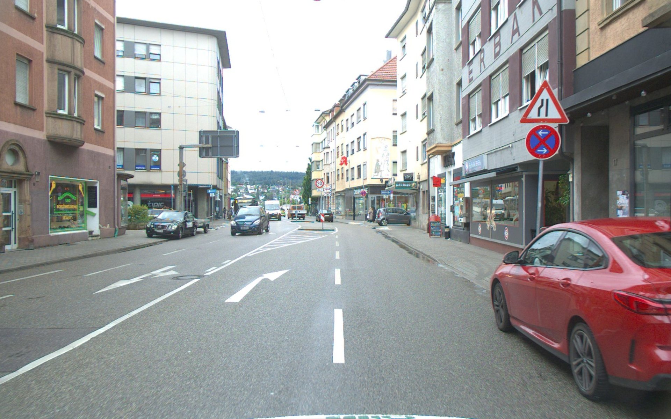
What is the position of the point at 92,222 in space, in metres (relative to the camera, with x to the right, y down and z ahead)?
(-11.87, 0.73, 26.90)

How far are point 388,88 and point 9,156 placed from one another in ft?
147

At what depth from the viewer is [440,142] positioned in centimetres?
2719

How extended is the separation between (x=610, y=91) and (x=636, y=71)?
0.93m

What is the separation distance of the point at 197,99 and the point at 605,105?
4811 centimetres

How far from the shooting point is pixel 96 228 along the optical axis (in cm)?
2692

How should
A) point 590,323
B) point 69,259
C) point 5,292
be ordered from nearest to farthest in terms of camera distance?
1. point 590,323
2. point 5,292
3. point 69,259

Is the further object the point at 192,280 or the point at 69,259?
the point at 69,259

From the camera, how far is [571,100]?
425 inches

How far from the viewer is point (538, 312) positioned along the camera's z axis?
6.11m

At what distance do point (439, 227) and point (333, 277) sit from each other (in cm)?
1691

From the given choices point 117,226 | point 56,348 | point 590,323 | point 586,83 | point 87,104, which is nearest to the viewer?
point 590,323

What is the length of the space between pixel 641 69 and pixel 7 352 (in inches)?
359

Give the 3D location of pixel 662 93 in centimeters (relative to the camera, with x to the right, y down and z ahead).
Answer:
(533, -178, 936)

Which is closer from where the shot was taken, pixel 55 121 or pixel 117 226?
pixel 55 121

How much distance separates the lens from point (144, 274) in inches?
513

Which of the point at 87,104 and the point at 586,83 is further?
the point at 87,104

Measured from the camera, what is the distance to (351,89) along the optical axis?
7274 cm

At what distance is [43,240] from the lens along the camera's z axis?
70.7ft

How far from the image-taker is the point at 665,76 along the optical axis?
27.7 ft

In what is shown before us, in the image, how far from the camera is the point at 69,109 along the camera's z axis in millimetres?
23058

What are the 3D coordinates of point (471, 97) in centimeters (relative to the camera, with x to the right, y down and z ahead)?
(515, -409, 2227)

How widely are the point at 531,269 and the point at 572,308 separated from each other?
4.11ft
